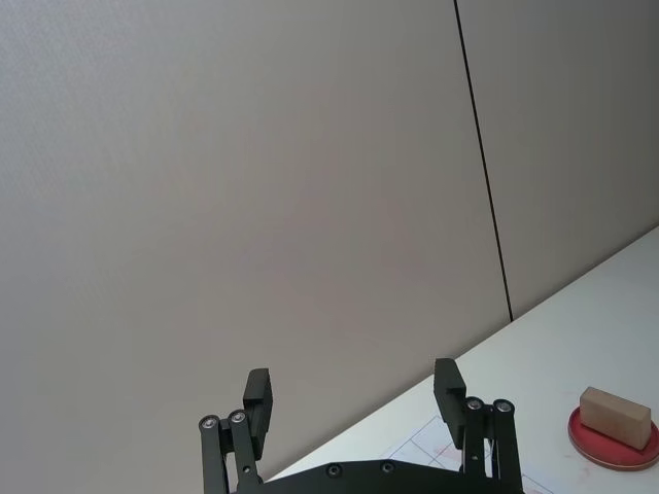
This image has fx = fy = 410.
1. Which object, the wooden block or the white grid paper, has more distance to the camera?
The white grid paper
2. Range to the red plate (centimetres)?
31.7 cm
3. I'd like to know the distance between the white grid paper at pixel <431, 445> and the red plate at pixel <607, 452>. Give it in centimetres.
13.9 cm
